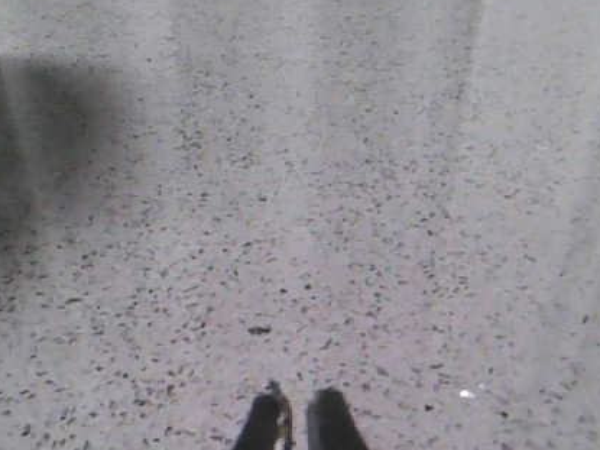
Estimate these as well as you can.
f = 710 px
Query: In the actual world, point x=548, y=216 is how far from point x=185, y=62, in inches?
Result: approx. 7.4 inches
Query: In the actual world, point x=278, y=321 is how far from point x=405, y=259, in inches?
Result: approx. 1.9 inches
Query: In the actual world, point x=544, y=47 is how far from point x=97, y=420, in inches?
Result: approx. 11.4 inches
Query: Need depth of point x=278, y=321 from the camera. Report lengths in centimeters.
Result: approx. 19.3 centimeters
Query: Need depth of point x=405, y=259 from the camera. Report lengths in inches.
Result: approx. 8.5 inches
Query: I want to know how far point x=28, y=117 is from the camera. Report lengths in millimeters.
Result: approx. 293 millimeters
